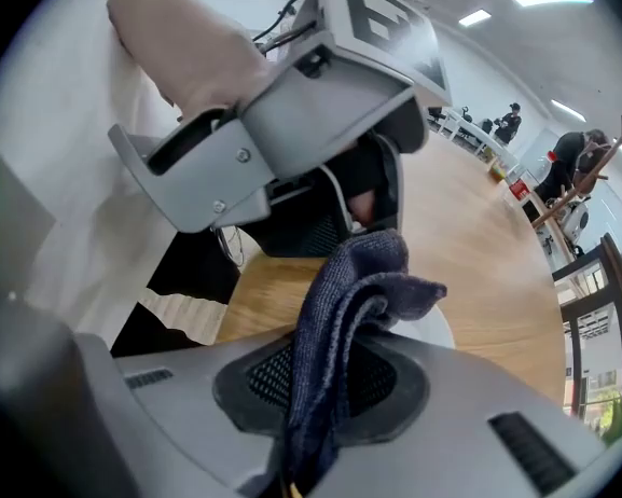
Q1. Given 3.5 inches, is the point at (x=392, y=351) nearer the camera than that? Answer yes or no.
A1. Yes.

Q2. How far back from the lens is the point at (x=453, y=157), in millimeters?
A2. Roughly 341 millimeters.

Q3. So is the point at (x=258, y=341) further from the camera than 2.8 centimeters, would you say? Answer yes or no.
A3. Yes.

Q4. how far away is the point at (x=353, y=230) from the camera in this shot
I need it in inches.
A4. Roughly 3.8 inches.

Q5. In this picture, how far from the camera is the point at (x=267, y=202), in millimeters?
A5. Roughly 91 millimeters.

